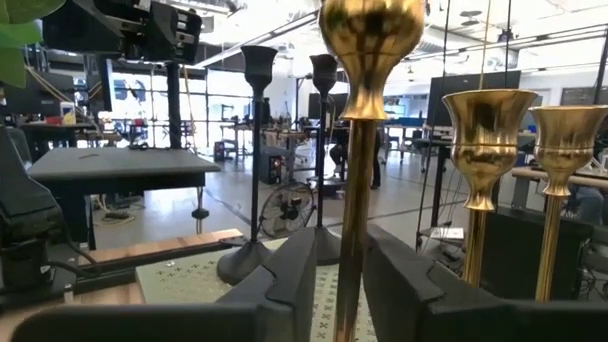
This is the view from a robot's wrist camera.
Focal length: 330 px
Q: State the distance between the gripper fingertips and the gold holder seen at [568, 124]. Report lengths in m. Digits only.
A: 0.129
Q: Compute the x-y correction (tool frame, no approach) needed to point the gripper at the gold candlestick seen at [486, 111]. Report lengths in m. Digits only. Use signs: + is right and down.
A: [+0.053, -0.039]
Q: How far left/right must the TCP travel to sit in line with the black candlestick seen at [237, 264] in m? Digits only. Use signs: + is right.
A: -0.078
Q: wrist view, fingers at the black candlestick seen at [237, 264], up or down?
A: down
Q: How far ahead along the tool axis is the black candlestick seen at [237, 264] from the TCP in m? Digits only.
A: 0.162
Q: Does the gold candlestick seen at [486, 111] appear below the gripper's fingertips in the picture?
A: no
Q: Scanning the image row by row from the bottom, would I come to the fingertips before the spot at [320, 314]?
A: no
